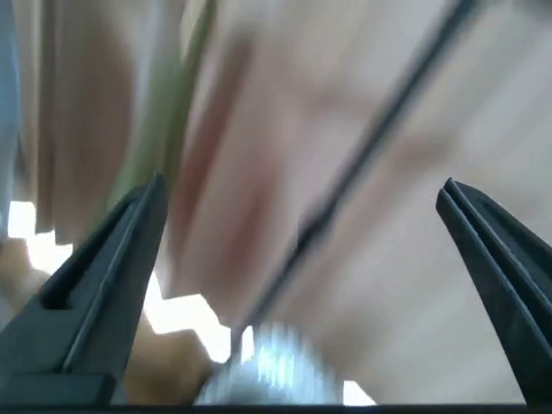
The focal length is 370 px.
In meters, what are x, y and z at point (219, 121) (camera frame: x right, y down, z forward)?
(-0.112, -0.169, 0.739)

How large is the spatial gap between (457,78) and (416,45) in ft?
0.282

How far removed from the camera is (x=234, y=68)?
0.657 m

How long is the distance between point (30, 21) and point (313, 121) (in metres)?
0.545

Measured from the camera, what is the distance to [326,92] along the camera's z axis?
0.657 meters

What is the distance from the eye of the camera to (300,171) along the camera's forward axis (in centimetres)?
78.7

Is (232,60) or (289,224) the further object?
(289,224)

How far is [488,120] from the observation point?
0.622 meters

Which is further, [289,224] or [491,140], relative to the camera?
[289,224]

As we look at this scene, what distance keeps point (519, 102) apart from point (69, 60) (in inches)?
31.39

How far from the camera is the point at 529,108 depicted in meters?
0.595

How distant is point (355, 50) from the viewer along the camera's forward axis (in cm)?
59.5

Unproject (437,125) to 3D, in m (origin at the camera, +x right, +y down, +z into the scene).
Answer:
(0.282, -0.142, 0.648)

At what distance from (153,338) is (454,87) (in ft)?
2.991

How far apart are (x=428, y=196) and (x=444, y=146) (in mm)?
116

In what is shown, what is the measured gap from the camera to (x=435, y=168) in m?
0.707

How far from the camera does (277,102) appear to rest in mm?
687

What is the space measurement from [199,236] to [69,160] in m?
0.361

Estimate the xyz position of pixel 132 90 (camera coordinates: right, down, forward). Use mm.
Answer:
(-278, -227, 725)

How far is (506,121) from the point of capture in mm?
616
